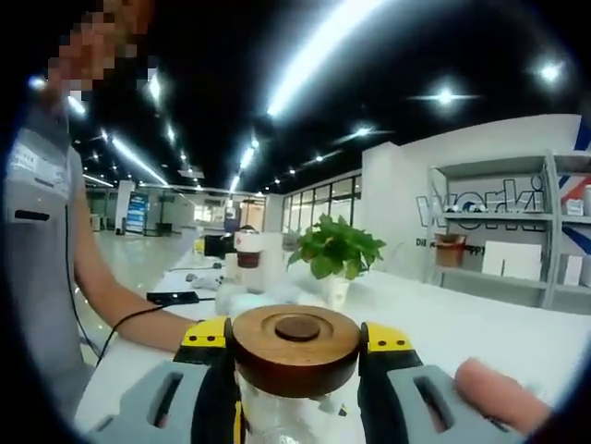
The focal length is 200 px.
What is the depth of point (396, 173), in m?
2.890
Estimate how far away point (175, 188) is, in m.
5.050
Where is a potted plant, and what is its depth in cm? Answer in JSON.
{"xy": [339, 252], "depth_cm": 69.5}
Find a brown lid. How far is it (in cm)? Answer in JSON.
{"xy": [296, 351], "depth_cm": 8.0}
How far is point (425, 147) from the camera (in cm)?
241.0
